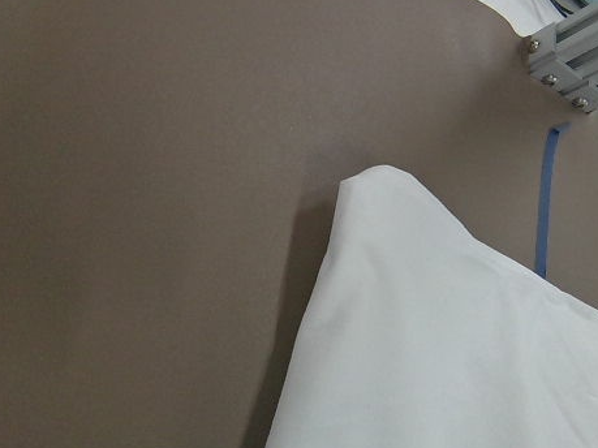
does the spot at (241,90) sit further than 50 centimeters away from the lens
no
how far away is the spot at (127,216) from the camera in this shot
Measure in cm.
The spot at (127,216) sits about 24.7 centimeters away.
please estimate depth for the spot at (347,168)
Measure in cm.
31.3 centimeters or so.
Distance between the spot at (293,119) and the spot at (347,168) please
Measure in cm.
That's roughly 3.8 centimeters.
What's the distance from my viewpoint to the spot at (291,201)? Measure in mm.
Around 289 millimeters.
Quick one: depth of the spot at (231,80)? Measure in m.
Approximately 0.288 meters.
